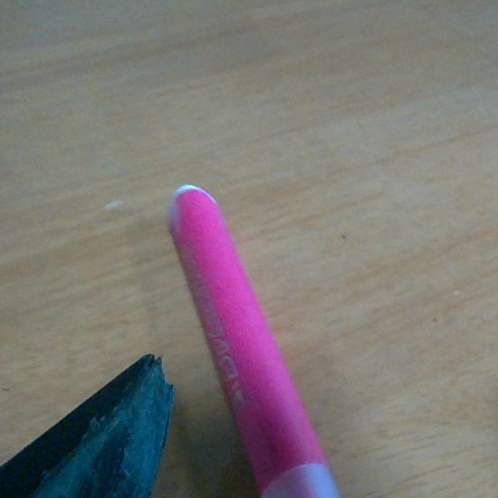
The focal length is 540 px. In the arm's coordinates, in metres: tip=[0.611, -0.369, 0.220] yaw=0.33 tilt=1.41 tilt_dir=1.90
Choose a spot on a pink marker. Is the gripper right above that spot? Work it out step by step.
Pink marker: at (238, 359)
Going straight down, the gripper lands at: (375, 456)
Gap right in the image ≈ -0.031 m
Gap up in the image ≈ 0.016 m
Image right, in the arm's axes = (cos(yaw), sin(yaw)) = (cos(0.33), sin(0.33)) = (0.946, 0.324)
Image up, in the arm's axes = (-sin(yaw), cos(yaw)) = (-0.324, 0.946)
Move = gap right * image right + gap up * image up = -0.031 * (0.946, 0.324) + 0.016 * (-0.324, 0.946) = (-0.035, 0.005) m
New position = tip + move = (0.611, -0.369) + (-0.035, 0.005) = (0.576, -0.364) m
Distance to move = sqrt((-0.035)^2 + 0.005^2) = 0.035 m
Lined up (within 0.02 m)? 0.035 >= 0.02, so no
